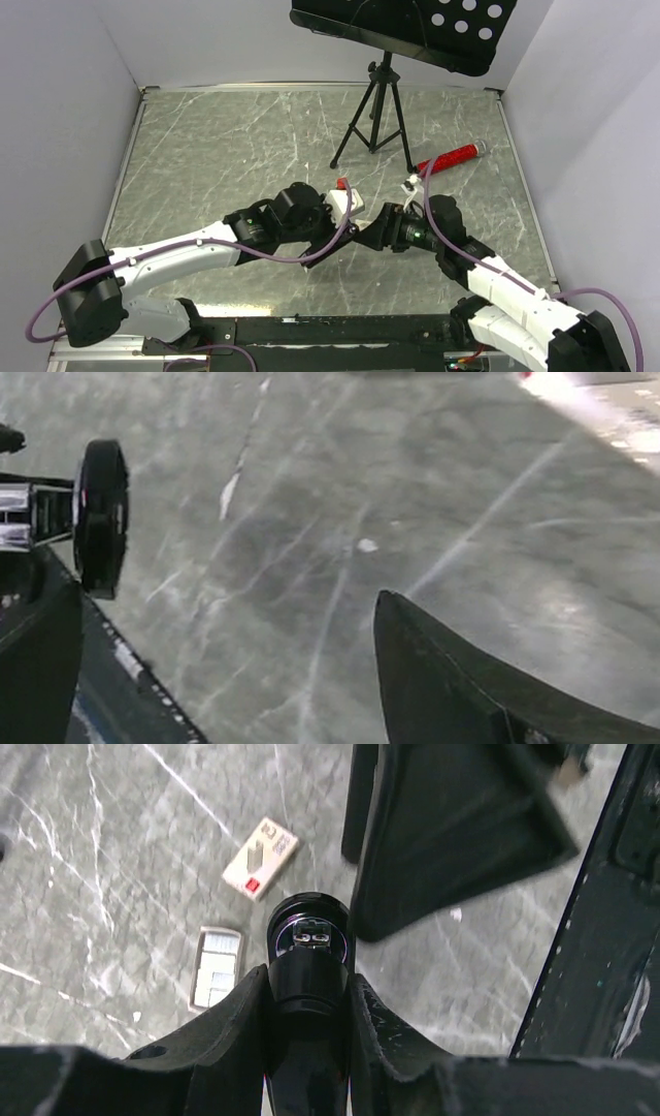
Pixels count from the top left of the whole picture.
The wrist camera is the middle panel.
- how far sideways is the tan-and-white box at [639, 381] from the tool tip
[1] left by 11 cm [2] right by 11 cm
- 2
- What's the camera's distance to the tan-and-white box at [639, 381]?
[1] 28 cm [2] 17 cm [3] 10 cm [4] 6 cm
- 2
